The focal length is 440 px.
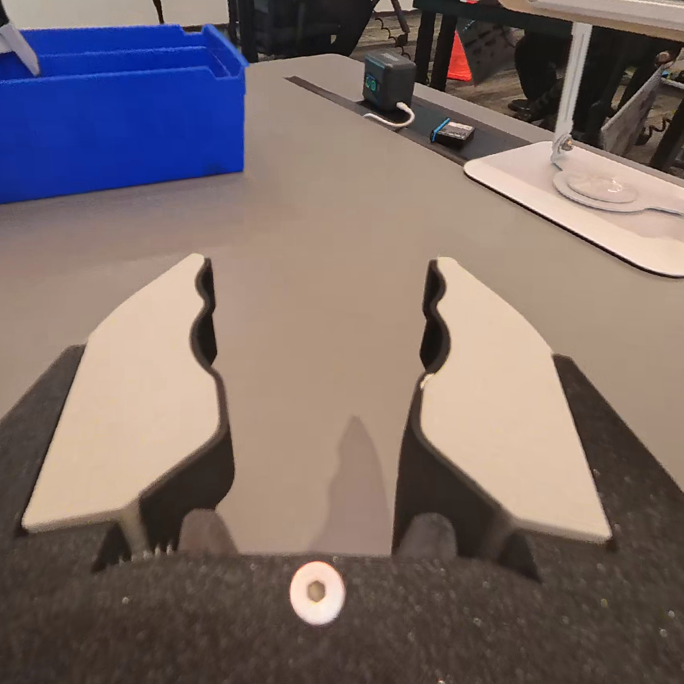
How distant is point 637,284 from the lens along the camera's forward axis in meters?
0.327

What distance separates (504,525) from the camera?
66 millimetres

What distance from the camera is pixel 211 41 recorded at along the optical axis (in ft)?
1.512

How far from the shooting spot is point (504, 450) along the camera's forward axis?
7.4cm

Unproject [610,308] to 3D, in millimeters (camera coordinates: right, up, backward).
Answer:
(182, 26, -307)

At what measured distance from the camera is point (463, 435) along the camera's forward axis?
0.076 m

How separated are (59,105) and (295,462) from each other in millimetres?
329

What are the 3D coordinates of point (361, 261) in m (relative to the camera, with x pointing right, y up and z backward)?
(0.014, 0.064, -0.329)

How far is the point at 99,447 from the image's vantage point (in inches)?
2.74

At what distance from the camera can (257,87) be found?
0.629m

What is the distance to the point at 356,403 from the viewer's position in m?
0.241

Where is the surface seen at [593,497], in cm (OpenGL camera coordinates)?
(3.6, -2.2, -6.9)

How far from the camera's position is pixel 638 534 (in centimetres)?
6.5

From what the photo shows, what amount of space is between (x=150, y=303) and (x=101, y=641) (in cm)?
6.8
